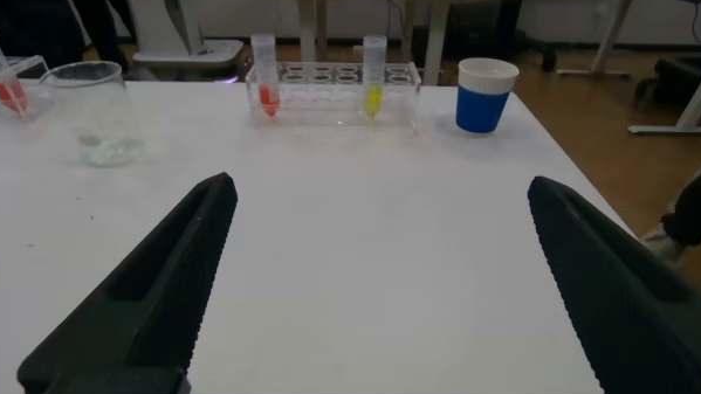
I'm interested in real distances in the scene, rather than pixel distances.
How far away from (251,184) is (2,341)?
9.96 inches

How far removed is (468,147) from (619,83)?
2.927m

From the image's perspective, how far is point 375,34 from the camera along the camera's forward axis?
3.440 m

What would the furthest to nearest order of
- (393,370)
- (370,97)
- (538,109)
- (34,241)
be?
(538,109) > (370,97) > (34,241) > (393,370)

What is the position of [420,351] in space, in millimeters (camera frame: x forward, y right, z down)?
(283, 53, 116)

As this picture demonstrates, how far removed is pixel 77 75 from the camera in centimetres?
45.1

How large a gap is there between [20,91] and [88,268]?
39.1cm

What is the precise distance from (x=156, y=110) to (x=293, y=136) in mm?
240

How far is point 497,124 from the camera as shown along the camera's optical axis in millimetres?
580

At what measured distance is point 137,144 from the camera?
48.5cm

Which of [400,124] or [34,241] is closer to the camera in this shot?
[34,241]

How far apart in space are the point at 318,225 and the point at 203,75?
82.27 inches

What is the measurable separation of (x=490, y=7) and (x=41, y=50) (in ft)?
9.972

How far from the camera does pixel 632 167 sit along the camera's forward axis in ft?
5.968

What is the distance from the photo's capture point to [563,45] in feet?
11.151

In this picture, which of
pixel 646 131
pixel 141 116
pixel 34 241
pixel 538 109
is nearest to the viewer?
pixel 34 241

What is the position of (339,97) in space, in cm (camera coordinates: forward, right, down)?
(54.9, -1.5, -14.3)

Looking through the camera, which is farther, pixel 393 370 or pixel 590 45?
pixel 590 45

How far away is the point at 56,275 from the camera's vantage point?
335 mm

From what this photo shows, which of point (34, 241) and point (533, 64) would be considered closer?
point (34, 241)

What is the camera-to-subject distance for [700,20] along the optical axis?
10.702ft

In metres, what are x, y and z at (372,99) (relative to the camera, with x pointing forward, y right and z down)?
(0.538, 0.032, -0.137)

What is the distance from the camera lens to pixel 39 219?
15.52 inches
